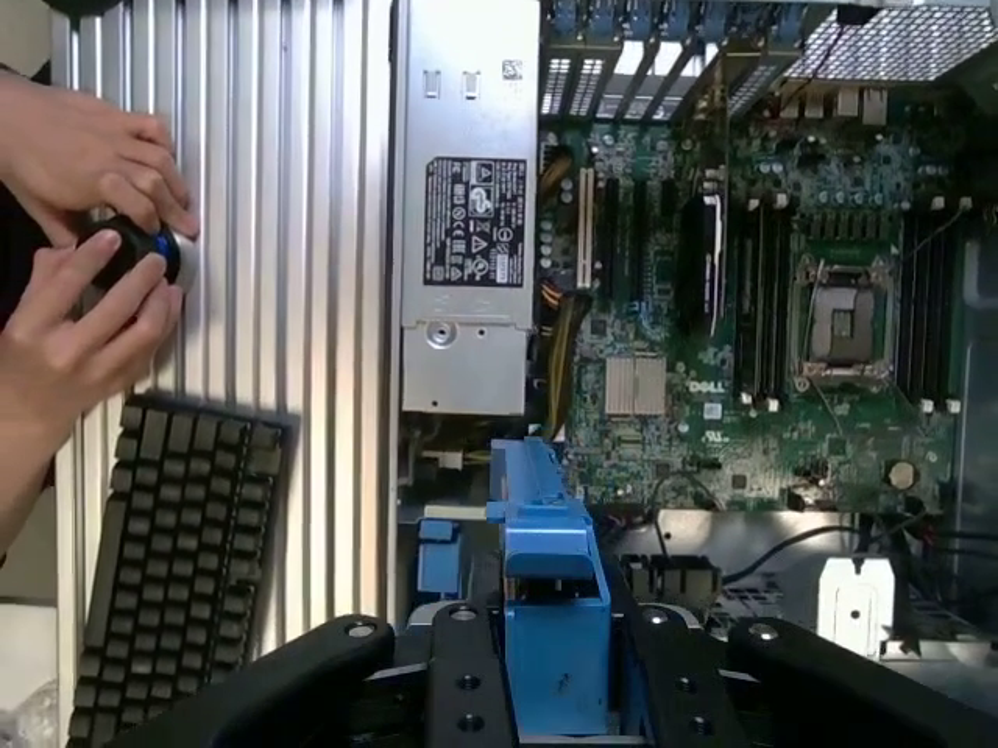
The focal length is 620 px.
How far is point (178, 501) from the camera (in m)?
0.45
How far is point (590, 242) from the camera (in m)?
0.45
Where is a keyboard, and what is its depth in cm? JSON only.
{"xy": [198, 474], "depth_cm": 45.4}
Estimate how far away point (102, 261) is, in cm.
41.8
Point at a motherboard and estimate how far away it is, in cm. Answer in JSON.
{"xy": [764, 265], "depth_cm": 44.8}
